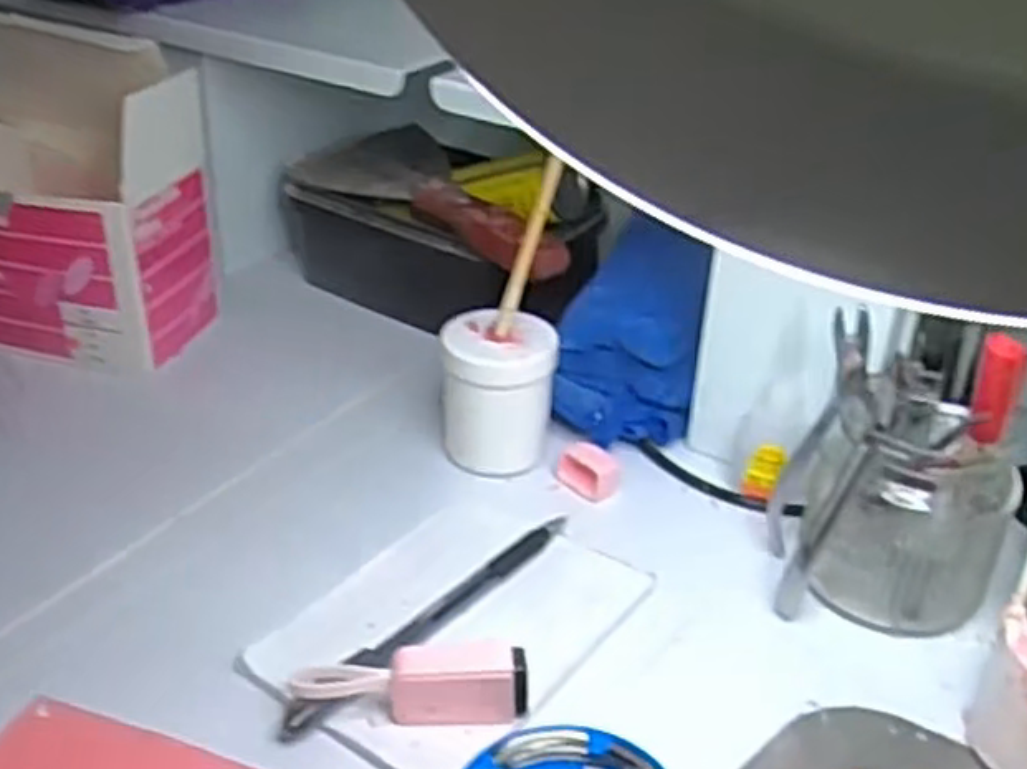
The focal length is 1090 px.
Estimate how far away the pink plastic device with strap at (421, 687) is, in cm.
39.5
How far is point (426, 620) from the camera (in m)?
0.435
